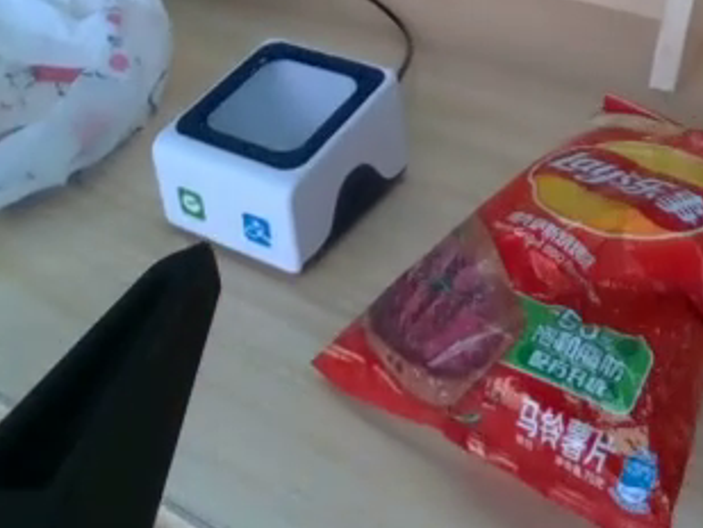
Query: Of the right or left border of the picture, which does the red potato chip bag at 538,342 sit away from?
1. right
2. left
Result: 2. left
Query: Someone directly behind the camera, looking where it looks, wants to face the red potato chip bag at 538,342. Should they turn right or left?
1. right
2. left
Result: 1. right
